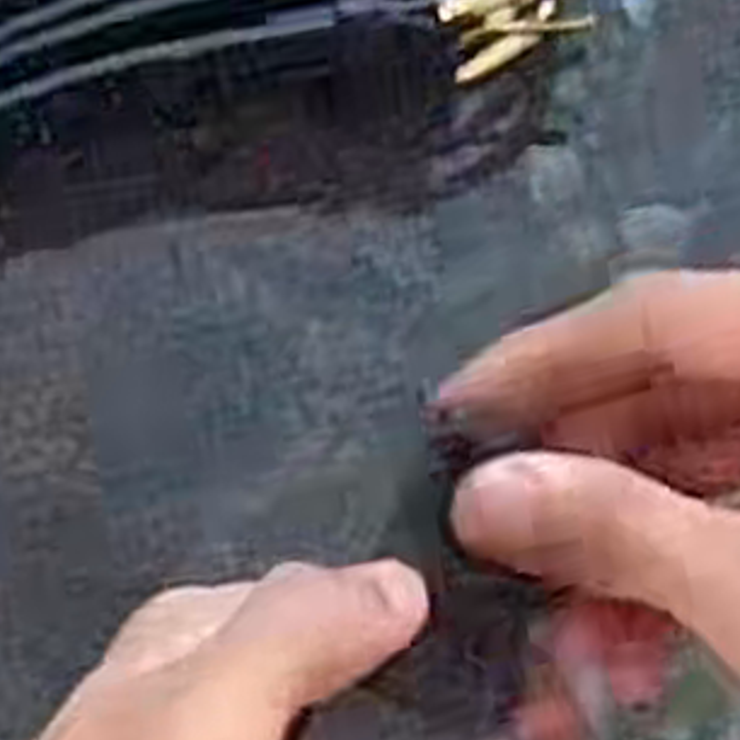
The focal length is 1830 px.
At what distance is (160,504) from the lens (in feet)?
1.421

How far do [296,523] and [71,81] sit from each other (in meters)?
0.122

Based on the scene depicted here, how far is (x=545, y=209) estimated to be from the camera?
0.463 meters

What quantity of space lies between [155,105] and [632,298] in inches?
7.35

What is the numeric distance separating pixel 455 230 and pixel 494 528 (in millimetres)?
174

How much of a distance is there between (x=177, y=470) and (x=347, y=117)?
95 mm

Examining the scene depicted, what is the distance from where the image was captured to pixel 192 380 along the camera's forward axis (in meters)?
0.442

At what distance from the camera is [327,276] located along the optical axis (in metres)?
0.447

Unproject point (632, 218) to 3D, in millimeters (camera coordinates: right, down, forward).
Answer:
(67, -38, 467)

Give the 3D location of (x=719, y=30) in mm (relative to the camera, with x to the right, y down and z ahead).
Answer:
(92, -89, 484)

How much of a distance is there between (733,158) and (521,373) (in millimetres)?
192

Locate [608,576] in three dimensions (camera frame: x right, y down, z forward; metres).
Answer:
(0.038, 0.033, 0.290)

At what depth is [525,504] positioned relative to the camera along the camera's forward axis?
11.46 inches

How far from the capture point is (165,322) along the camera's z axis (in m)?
0.446

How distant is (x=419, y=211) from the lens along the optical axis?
454mm

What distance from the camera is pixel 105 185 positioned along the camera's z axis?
45.1 cm

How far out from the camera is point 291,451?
43.6cm
